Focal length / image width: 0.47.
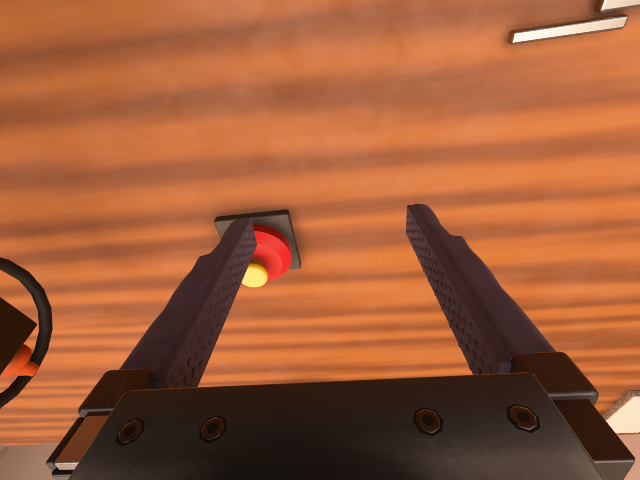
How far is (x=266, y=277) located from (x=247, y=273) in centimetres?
1.8

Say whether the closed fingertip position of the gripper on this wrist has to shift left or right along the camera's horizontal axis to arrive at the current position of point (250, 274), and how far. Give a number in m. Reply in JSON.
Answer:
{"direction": "left", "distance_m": 0.068}

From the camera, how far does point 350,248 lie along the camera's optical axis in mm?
336

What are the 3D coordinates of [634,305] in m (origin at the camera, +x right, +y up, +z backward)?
(0.392, -0.082, -0.391)

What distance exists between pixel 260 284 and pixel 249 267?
2.2 centimetres

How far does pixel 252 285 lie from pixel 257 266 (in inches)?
0.91

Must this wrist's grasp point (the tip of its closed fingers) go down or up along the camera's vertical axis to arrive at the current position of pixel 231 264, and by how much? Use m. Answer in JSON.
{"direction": "down", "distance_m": 0.018}

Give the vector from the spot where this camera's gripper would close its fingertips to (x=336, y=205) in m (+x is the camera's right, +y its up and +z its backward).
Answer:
(0.011, 0.025, -0.132)

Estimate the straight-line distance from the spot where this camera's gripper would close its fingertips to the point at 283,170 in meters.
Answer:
0.127

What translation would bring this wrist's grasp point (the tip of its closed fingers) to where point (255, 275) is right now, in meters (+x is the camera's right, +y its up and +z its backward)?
(-0.064, -0.040, -0.118)

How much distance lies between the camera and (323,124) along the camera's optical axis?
25.1cm

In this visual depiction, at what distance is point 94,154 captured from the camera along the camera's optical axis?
0.270 m

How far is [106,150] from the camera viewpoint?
0.267m

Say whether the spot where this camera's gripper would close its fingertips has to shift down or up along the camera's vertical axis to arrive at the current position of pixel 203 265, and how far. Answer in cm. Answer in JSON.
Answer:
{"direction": "down", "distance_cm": 1.8}

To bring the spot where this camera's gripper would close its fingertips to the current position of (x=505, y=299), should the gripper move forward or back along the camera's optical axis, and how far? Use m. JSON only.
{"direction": "back", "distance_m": 0.077}

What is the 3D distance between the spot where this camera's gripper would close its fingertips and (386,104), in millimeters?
129

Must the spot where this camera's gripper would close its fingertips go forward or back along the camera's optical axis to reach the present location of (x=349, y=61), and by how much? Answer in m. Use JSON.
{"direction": "forward", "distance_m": 0.054}

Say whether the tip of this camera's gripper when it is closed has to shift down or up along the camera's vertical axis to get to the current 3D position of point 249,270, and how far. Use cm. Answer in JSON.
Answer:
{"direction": "down", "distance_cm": 3.5}

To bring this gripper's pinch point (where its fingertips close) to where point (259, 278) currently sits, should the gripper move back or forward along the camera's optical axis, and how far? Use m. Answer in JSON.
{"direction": "forward", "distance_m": 0.121}

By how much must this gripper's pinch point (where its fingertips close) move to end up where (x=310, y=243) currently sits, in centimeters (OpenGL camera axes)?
(-1.5, -1.1, -16.4)
